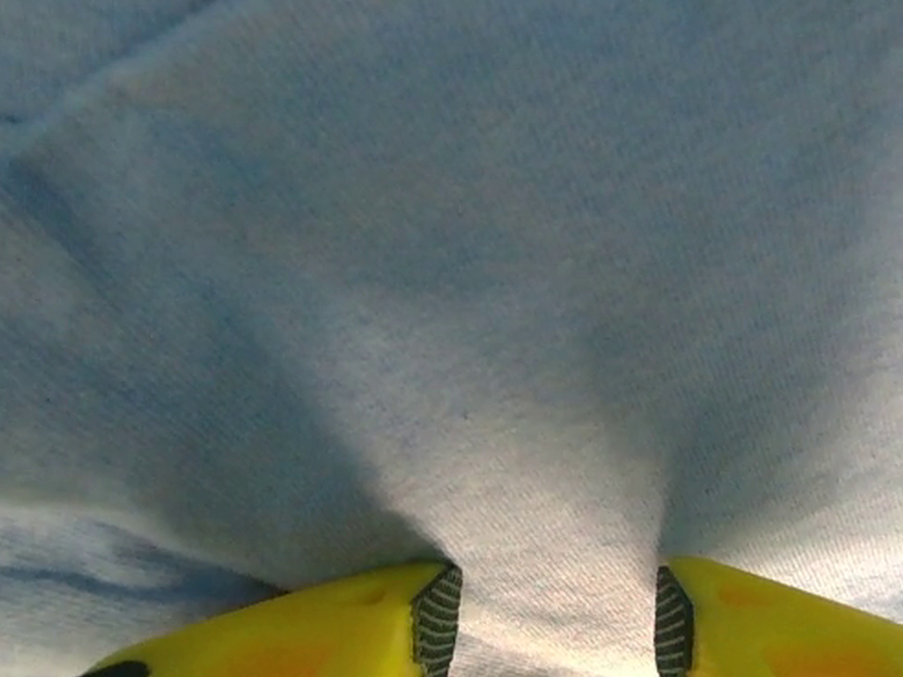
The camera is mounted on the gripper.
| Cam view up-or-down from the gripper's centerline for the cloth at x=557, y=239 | up |
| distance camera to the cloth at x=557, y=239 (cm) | 6.8 |
